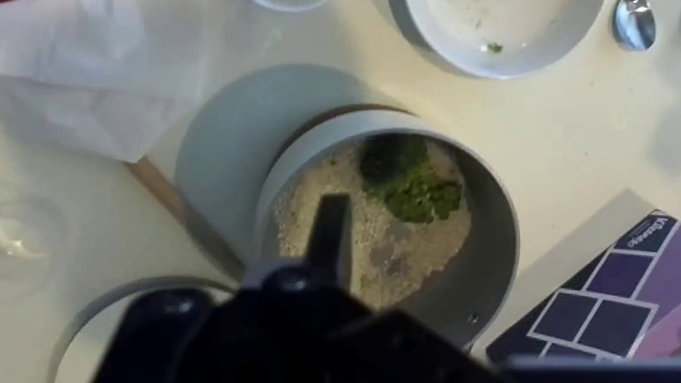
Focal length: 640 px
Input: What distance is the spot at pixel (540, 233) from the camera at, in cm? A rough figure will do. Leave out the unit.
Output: 64
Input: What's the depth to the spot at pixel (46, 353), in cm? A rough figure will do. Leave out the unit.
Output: 59
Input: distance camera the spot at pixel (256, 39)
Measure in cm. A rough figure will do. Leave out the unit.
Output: 54
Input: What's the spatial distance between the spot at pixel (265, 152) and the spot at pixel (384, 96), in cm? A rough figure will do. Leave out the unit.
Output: 12
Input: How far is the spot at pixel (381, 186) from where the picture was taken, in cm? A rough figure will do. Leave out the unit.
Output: 58
